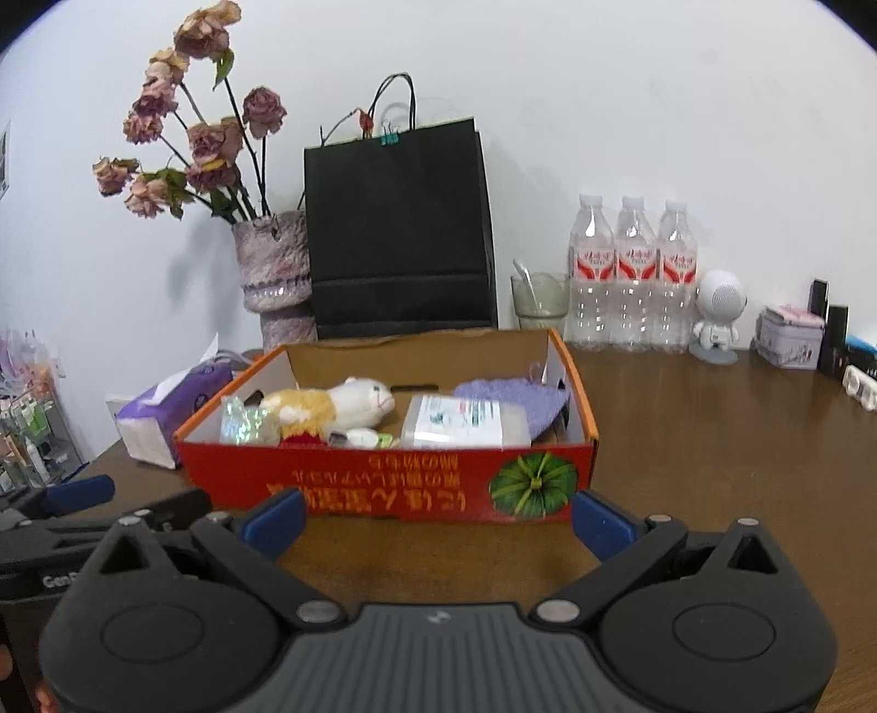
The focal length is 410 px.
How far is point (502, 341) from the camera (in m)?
0.447
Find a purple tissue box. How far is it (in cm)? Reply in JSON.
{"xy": [170, 406], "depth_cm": 35.9}
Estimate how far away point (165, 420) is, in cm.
35.0
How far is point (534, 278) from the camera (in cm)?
57.3
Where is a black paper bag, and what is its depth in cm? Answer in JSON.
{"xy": [398, 231], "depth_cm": 49.8}
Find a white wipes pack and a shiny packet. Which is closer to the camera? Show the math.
White wipes pack: at (466, 420), depth ≈ 26.8 cm
Shiny packet: at (244, 423), depth ≈ 30.8 cm
Comparison: 26.8 < 30.8
Closer: white wipes pack
